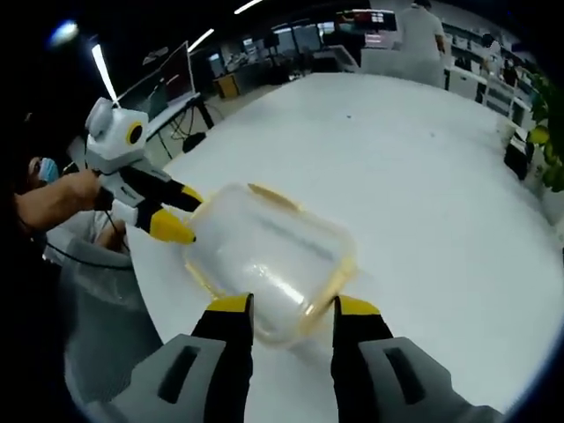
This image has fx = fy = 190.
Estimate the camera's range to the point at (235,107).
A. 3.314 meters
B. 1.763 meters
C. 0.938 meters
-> A. 3.314 meters
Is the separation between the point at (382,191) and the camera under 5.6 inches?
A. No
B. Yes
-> A. No
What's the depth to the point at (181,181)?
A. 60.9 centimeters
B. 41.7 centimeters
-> B. 41.7 centimeters
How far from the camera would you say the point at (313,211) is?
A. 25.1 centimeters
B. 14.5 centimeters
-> A. 25.1 centimeters
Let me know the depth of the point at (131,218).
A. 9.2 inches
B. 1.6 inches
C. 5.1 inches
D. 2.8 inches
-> C. 5.1 inches
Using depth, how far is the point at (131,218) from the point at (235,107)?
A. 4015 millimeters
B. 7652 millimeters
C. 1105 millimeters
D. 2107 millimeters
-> A. 4015 millimeters
